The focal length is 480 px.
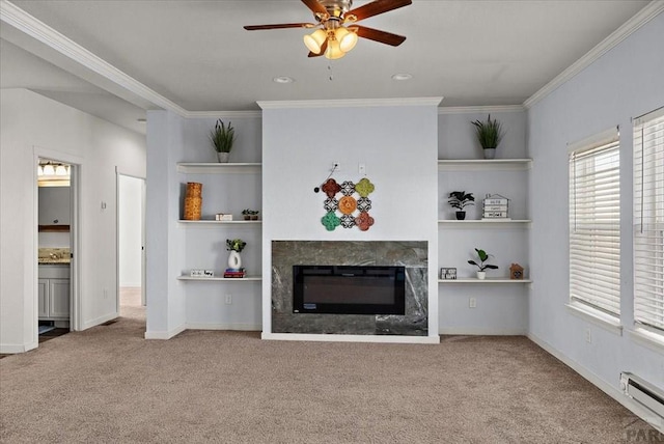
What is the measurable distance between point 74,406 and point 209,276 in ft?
7.77

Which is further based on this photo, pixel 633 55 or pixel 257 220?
pixel 257 220

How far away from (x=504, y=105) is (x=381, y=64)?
2046 mm

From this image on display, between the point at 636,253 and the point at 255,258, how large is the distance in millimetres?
3917

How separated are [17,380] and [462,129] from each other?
500 cm

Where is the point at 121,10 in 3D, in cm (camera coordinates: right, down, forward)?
(-132, -133, 302)

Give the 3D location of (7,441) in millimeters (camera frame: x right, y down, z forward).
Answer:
(-1910, 1292, 2824)

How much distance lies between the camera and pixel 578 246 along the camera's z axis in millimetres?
4082

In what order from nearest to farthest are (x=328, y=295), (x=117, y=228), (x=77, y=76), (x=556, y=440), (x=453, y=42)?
(x=556, y=440)
(x=453, y=42)
(x=77, y=76)
(x=328, y=295)
(x=117, y=228)

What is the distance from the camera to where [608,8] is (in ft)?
9.77

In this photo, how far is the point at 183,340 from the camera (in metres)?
5.20

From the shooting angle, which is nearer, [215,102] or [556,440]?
[556,440]

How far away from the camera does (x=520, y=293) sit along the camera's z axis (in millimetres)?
5449

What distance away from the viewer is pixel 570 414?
318cm

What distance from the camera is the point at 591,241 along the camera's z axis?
152 inches

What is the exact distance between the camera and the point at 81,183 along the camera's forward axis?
5.82m

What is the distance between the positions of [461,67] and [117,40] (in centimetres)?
275

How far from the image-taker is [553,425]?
3.01 meters

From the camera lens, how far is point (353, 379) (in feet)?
12.9

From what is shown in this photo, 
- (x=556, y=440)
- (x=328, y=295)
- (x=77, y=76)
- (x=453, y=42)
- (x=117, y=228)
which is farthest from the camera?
(x=117, y=228)

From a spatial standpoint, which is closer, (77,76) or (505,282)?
(77,76)

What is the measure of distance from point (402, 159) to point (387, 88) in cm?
80

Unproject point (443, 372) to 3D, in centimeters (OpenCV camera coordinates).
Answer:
(95, 128, 408)
